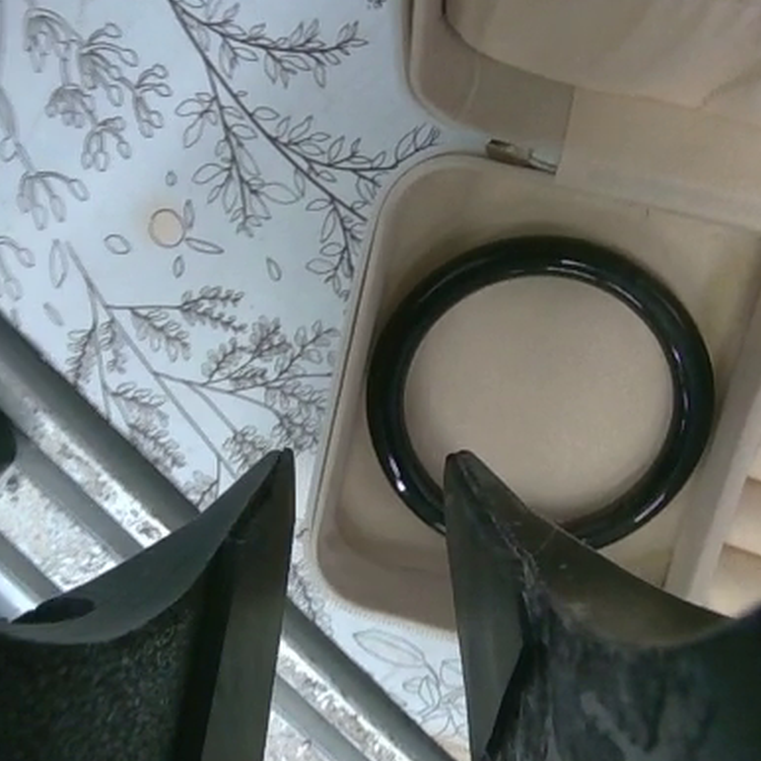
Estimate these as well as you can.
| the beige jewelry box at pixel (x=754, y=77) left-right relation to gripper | right |
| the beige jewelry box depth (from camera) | 0.124 m |
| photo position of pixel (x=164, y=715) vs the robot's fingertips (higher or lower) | lower |
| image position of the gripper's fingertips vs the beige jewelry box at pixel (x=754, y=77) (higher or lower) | lower |
